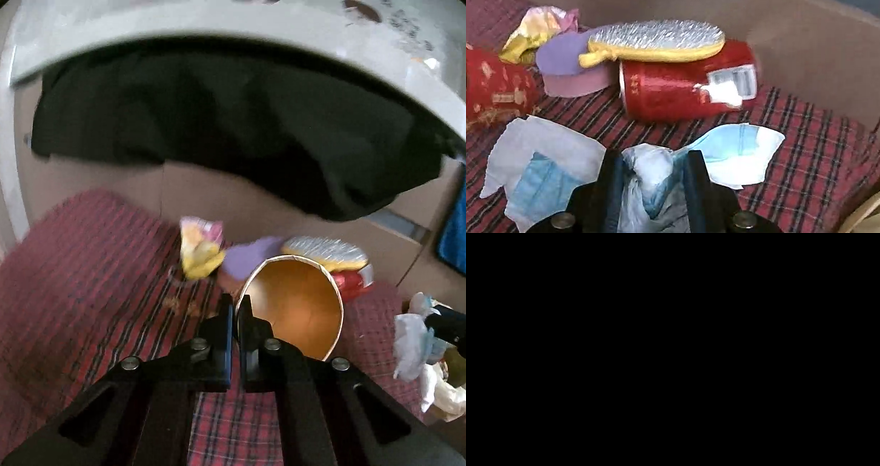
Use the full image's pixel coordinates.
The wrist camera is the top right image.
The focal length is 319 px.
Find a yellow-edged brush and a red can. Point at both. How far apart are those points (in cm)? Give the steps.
Yellow-edged brush: pixel (655, 38), depth ≈ 23.0 cm
Red can: pixel (685, 84), depth ≈ 22.5 cm
Offset across the image ≈ 3.9 cm
Depth offset = 23.0 - 22.5 = 0.5 cm
Straight-line distance = √(offset across the image² + depth offset²) = √(3.9² + 0.5²) = 3.9 cm
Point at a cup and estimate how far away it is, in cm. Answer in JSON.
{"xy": [476, 86], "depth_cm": 16.5}
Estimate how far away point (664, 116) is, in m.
0.233
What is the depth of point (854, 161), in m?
0.211
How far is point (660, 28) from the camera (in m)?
0.254
